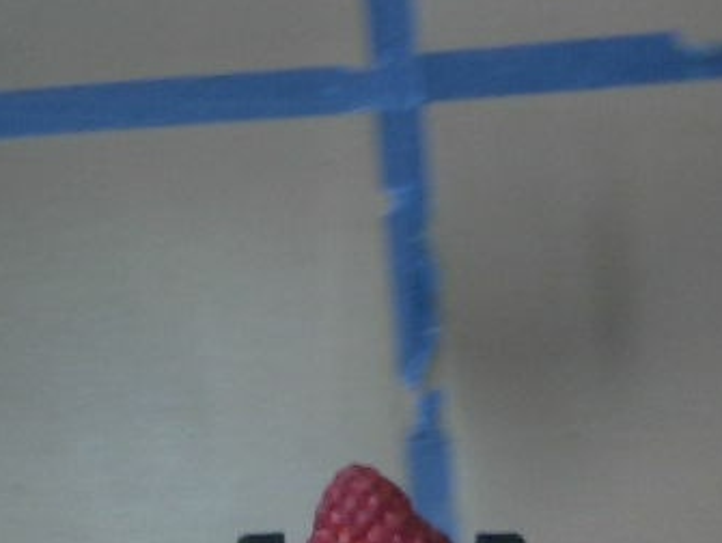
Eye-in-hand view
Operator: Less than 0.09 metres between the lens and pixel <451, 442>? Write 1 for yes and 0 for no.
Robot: 0
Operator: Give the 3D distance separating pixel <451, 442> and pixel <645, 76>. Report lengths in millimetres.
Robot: 82 millimetres.
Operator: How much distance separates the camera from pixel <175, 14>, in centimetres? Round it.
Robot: 20 centimetres.
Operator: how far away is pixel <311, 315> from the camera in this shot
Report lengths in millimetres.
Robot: 206 millimetres.
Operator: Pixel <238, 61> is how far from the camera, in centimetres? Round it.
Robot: 20 centimetres.
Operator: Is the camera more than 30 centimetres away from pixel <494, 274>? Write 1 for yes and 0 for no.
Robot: 0
